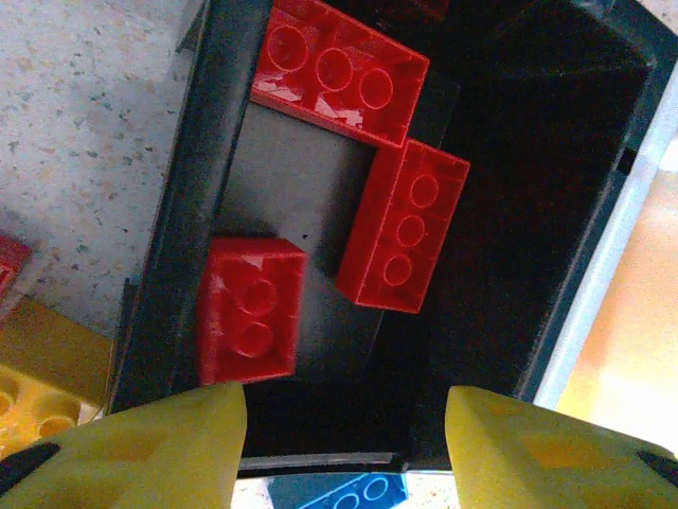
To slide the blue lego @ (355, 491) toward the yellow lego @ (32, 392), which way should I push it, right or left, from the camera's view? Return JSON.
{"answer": "left"}
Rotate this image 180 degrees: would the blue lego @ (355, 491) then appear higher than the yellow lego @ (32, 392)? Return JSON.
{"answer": "yes"}
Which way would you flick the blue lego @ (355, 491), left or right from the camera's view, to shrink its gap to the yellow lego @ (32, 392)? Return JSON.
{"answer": "left"}
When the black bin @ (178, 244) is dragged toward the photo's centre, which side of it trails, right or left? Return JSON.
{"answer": "left"}
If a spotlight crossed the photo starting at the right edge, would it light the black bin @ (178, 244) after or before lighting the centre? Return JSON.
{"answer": "after"}
